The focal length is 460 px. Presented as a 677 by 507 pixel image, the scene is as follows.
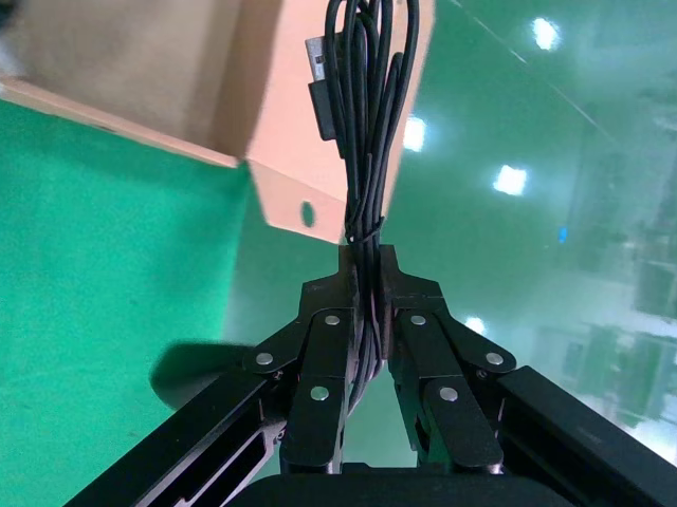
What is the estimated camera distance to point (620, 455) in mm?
75

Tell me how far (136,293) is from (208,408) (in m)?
0.28

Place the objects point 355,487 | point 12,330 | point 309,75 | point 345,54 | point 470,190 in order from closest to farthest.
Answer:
point 355,487
point 345,54
point 12,330
point 309,75
point 470,190

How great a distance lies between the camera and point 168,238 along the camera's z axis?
35.1 centimetres

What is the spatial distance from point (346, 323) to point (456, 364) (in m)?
0.03

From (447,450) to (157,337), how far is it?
32.7 cm

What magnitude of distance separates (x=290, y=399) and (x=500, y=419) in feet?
0.15

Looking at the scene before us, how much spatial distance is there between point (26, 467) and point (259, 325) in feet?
0.64

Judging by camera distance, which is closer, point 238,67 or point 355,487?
point 355,487

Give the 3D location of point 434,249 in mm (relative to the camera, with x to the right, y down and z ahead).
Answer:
(127, -5, 613)

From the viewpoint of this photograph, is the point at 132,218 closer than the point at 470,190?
Yes

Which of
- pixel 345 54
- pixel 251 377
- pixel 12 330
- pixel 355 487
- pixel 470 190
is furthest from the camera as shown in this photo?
pixel 470 190

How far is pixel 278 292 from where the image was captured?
1.394ft

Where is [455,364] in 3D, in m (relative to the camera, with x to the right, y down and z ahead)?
(0.024, 0.023, 0.096)

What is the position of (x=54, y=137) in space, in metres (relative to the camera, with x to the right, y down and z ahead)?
(-0.181, -0.074, 0.294)

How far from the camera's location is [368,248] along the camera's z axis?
143 millimetres

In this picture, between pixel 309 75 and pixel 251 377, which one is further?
pixel 309 75

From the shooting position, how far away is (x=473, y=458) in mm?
73

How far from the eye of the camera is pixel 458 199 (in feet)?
2.07

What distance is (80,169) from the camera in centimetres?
30.6

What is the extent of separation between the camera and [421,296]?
0.12m

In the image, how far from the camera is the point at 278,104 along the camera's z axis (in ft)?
1.14

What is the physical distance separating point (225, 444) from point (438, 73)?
1.824ft
